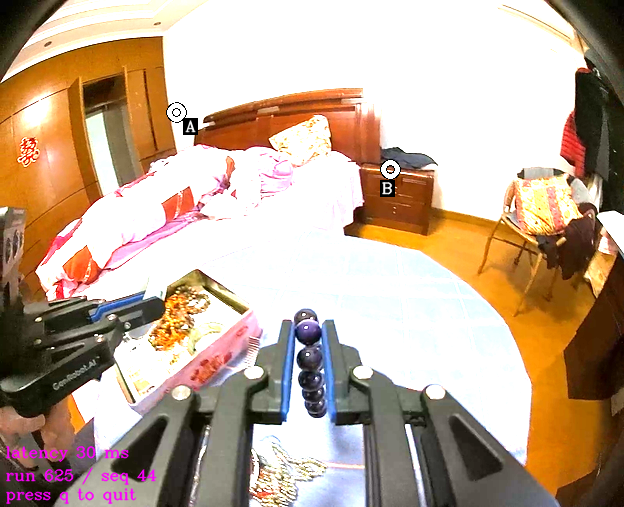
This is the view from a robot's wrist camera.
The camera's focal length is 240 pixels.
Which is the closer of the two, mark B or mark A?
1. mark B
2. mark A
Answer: 1. mark B
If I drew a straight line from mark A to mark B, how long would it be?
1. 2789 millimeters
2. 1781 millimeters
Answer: 1. 2789 millimeters
